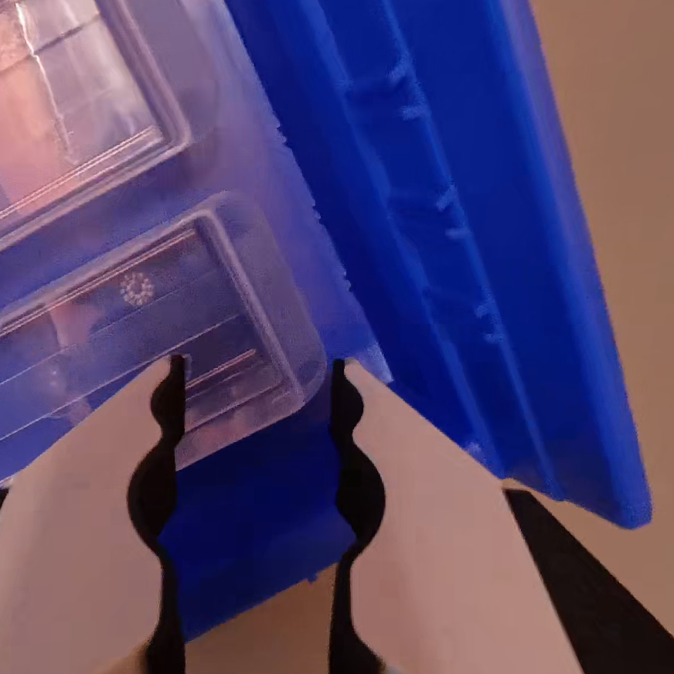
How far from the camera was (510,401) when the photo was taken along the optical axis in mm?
144

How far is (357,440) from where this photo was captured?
10.6 centimetres

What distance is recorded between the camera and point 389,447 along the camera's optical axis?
0.105 metres

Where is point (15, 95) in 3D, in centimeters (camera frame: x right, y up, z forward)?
(-8.5, 6.1, 16.5)

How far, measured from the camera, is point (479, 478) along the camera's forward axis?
3.87 inches

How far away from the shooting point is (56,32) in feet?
0.542

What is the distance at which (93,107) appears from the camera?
172 millimetres

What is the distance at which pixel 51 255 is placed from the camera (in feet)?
0.577

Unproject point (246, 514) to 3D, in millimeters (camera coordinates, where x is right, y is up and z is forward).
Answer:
(-28, -54, 176)

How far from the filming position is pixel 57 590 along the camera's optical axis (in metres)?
0.070

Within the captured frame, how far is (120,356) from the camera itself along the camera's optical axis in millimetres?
188

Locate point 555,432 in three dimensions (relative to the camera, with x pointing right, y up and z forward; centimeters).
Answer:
(4.4, -2.1, 13.3)
